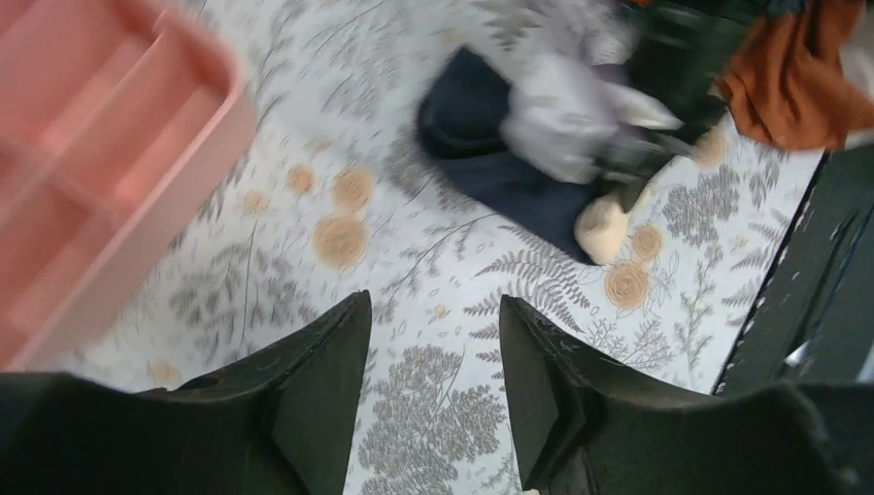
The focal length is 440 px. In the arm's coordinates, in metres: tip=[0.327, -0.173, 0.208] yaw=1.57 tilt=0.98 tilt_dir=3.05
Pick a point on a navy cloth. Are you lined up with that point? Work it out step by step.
Navy cloth: pixel (463, 110)
Going straight down, the gripper lands at: (403, 302)
Gap right in the image ≈ 0.044 m
Gap up in the image ≈ 0.149 m
Image right, in the arm's axes = (cos(yaw), sin(yaw)) = (cos(1.57), sin(1.57)) = (0.001, 1.000)
Image up, in the arm's axes = (-sin(yaw), cos(yaw)) = (-1.000, 0.001)
Move = gap right × image right + gap up × image up = 0.044 × (0.001, 1.000) + 0.149 × (-1.000, 0.001) = (-0.149, 0.044) m
New position = tip + move = (0.327, -0.173) + (-0.149, 0.044) = (0.178, -0.129) m
Distance to move = √((-0.149)² + 0.044²) = 0.155 m
Lined up (within 0.02 m)? 0.155 ≥ 0.02, so no
